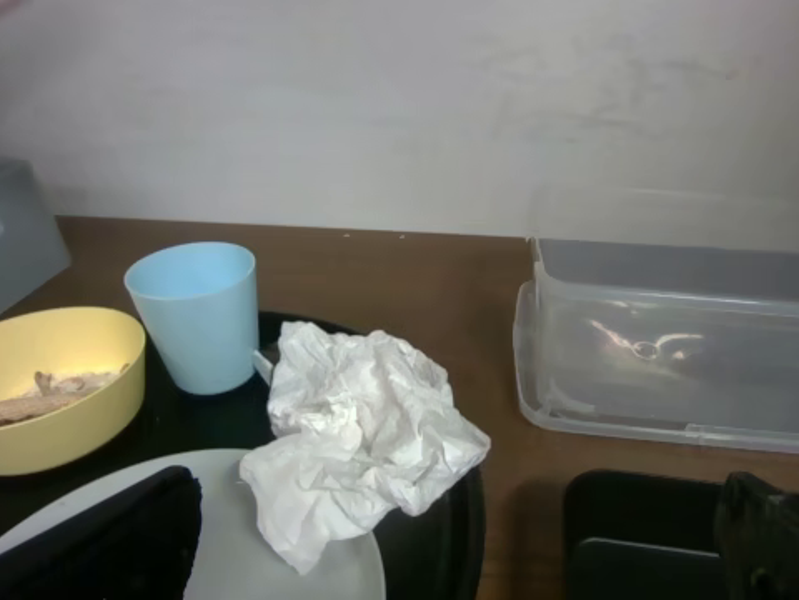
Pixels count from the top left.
Before approaching the round black tray at [431, 544], how far must I move horizontally and vertically to be lined up?
A: left 1.2 centimetres and down 14.9 centimetres B: left 1.2 centimetres and up 14.9 centimetres
A
The napkin at [377, 447] sits on which side of the fingers, left or right?
A: right B: left
B
How much approach distance remains between the fingertips and the yellow bowl at [65, 340]?
A: 9.5 centimetres B: 15.2 centimetres C: 5.9 centimetres D: 24.4 centimetres
D
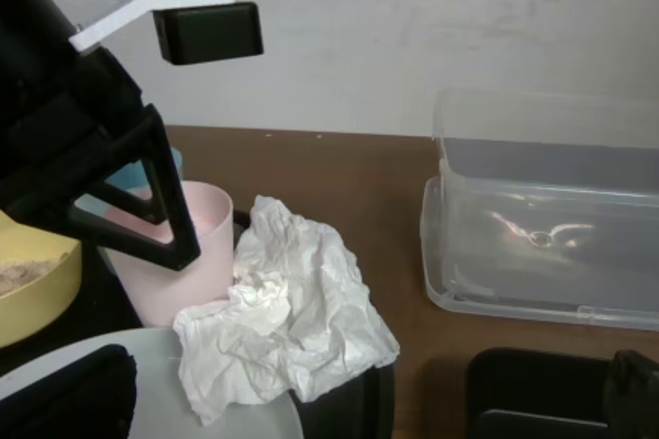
The pink cup at [164, 291] sits on which side of the fingers, left or right?
A: left B: right
A
How much approach distance remains between the fingertips and the pink cup at [164, 291]?
A: 23.9 centimetres B: 15.7 centimetres C: 10.3 centimetres D: 6.8 centimetres
B
